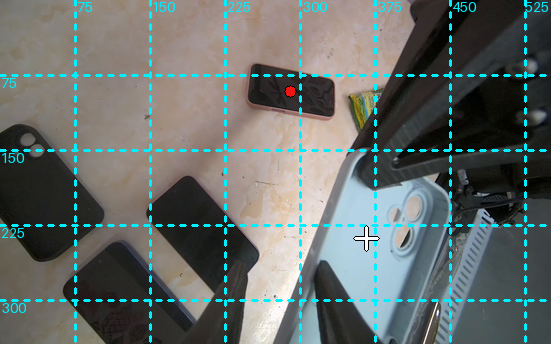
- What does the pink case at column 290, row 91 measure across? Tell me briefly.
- Looks like 7.3 cm.
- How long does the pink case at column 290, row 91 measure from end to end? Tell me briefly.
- Somewhere around 15.0 cm.
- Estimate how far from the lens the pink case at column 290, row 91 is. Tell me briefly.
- Estimated at 31.7 cm.
